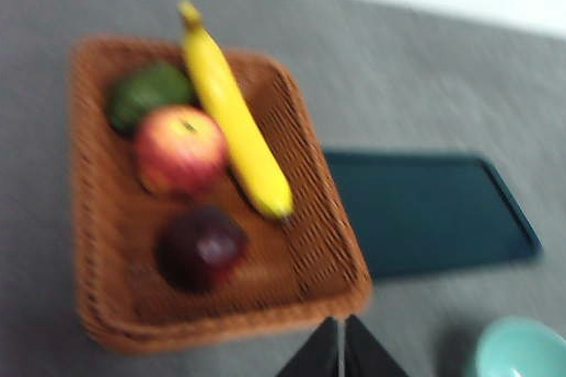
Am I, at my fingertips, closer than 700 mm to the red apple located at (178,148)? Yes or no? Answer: Yes.
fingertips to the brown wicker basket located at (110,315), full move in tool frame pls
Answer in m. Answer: Left: 0.137 m, down: 0.089 m, forward: 0.148 m.
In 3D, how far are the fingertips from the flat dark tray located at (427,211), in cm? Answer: 43.5 cm.
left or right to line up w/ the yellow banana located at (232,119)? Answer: Left.
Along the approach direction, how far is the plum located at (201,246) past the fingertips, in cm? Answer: 20.4 cm.
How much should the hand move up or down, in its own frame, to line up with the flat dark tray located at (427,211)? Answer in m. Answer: Down: 0.120 m.
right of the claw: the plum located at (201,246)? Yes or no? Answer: No.
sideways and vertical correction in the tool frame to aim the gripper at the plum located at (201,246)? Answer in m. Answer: Left: 0.097 m, down: 0.070 m.
